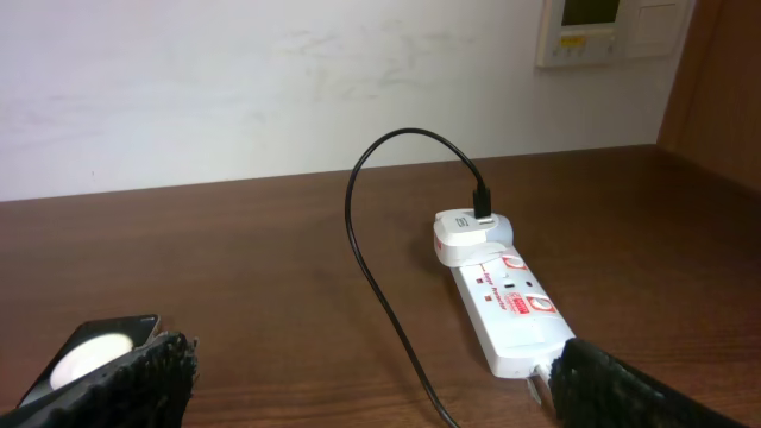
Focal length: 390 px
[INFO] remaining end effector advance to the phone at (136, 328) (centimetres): 19
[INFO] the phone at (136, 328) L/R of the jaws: left
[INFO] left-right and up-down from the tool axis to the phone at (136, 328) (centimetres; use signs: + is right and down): -21, 16
